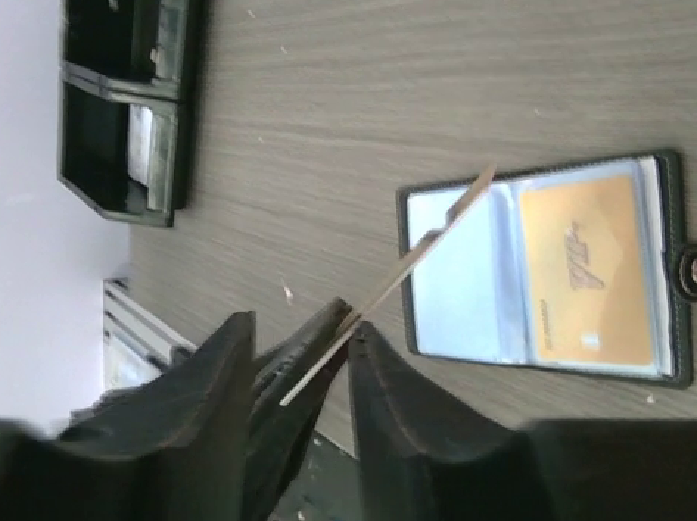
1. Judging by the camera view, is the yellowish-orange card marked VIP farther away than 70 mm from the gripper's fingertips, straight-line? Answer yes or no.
Yes.
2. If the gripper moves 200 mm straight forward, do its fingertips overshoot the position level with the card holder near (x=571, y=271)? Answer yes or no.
Yes.
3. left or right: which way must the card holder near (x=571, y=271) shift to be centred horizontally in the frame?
Left.
